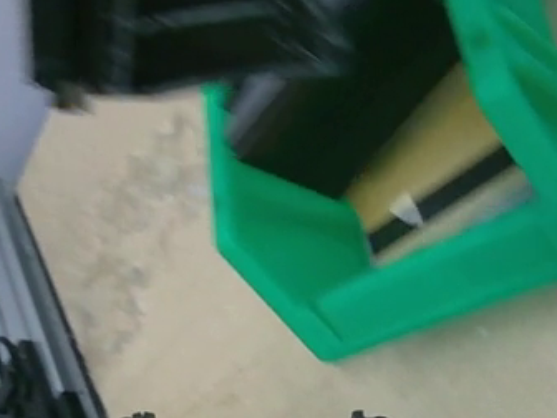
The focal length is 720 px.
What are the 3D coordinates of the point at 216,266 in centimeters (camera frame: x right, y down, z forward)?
(-3.5, 3.2, 39.6)

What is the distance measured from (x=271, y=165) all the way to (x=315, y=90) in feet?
0.12

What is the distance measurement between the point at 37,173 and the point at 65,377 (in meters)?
0.20

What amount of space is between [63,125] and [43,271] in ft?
0.40

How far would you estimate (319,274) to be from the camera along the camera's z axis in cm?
28.7

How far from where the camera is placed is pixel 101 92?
0.20 meters

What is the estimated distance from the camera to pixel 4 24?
0.58 meters

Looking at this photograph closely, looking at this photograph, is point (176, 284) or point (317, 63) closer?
point (317, 63)

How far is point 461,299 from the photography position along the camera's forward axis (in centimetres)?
24.1

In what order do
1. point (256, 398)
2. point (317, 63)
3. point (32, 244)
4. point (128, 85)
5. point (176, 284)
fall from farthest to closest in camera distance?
point (32, 244) → point (176, 284) → point (256, 398) → point (317, 63) → point (128, 85)

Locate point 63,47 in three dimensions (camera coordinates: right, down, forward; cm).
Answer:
(-5.5, -4.1, 18.7)

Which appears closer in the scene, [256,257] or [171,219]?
[256,257]

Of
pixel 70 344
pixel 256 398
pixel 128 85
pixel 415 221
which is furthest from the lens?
pixel 70 344

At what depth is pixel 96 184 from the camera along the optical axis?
523 millimetres

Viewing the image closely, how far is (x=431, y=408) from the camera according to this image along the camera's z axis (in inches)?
10.76

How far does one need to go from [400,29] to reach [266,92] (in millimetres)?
54

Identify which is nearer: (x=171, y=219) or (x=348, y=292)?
(x=348, y=292)

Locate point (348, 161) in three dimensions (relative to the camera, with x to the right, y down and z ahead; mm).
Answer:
(29, -19, 304)

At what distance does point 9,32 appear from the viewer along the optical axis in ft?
1.92

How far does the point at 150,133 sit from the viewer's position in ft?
1.58

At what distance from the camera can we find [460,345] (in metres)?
0.27

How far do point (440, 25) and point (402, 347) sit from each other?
0.410 feet

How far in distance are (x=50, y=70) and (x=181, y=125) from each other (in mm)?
267
